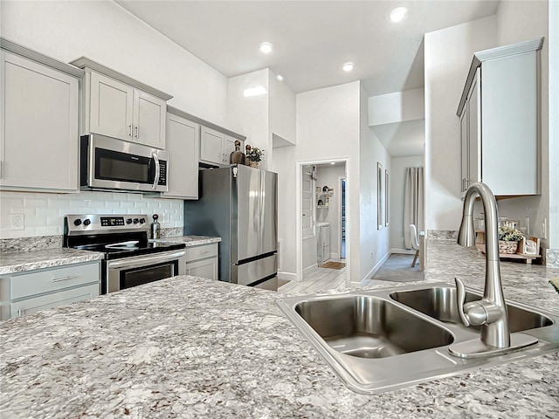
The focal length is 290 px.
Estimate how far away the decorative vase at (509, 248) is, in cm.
185.6
